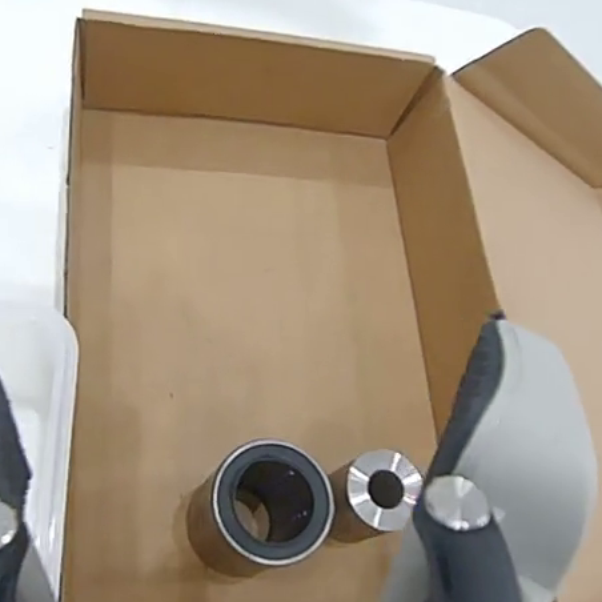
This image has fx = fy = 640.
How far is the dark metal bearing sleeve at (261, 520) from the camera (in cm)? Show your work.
Real size ~ 5.0 cm
Edges: (242, 446), (274, 567)
Apparent size = sqrt((274 - 242)**2 + (567 - 446)**2) = 125 px
Depth = focal length * real size / apparent size = 640 * 5.0 / 125 = 25.6 cm
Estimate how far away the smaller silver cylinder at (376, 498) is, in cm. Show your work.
Real size ~ 3.8 cm
Edges: (374, 450), (378, 534)
Apparent size = sqrt((378 - 374)**2 + (534 - 450)**2) = 84 px
Depth = focal length * real size / apparent size = 640 * 3.8 / 84 = 29.0 cm
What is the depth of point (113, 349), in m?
0.339
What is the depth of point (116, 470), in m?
0.318
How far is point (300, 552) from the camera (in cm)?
25.3
